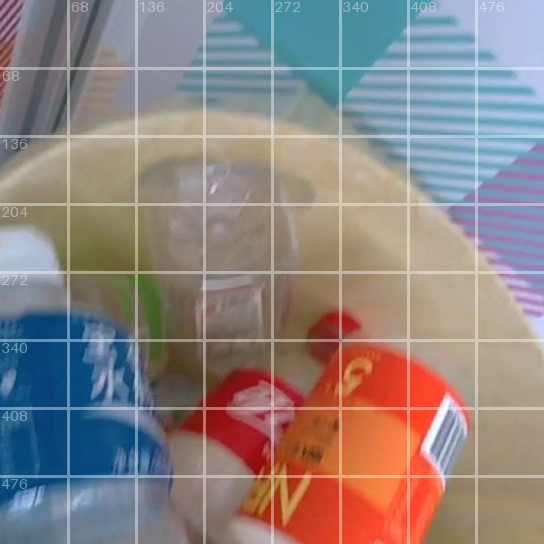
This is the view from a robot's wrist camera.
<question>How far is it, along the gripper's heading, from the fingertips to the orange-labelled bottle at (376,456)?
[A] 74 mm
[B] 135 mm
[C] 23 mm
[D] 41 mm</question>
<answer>A</answer>
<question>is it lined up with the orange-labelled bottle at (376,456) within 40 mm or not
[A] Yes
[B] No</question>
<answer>B</answer>
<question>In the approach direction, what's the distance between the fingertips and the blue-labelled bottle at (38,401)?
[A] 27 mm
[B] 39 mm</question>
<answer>B</answer>
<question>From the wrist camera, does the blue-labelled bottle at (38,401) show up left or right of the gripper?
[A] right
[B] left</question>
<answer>B</answer>
